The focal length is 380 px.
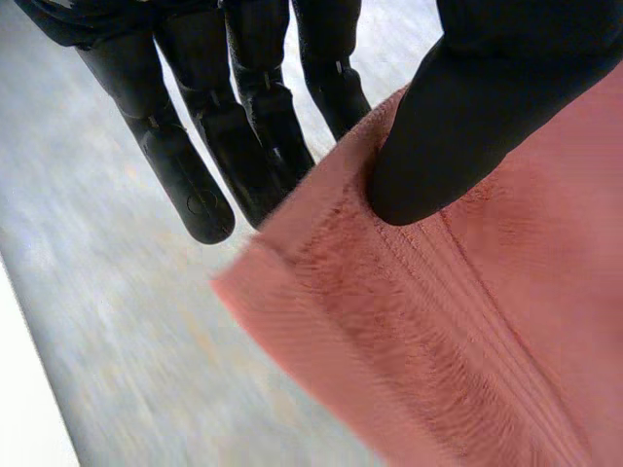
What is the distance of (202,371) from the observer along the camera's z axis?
0.55 m

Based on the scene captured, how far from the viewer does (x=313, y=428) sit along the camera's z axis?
50.2 centimetres

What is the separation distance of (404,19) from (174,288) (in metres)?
0.72

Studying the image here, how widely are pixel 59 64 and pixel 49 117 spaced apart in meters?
0.17

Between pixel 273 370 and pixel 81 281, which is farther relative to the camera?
pixel 81 281

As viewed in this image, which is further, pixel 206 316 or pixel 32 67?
pixel 32 67

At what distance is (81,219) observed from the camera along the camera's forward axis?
69.6cm

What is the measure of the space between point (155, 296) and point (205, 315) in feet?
0.31

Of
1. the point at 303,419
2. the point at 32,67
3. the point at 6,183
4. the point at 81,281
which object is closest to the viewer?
the point at 303,419

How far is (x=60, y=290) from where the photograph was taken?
638mm

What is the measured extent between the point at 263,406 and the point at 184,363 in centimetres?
13.5

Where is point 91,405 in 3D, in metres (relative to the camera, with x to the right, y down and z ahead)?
(-0.321, 0.245, 0.551)

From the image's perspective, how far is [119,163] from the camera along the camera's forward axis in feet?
2.43

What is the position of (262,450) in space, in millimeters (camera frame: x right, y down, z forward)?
(-66, 282, 499)

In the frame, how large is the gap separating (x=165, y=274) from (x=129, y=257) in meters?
0.08

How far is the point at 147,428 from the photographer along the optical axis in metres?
0.53

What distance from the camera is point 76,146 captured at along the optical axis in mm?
777

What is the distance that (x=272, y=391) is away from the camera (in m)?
0.53

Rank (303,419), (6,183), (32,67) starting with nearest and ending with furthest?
1. (303,419)
2. (6,183)
3. (32,67)

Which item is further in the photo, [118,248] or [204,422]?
[118,248]

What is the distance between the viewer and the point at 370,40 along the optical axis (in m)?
0.80

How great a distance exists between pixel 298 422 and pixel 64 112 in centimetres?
80.1

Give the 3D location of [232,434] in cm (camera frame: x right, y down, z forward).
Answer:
(-10.8, 26.6, 51.1)
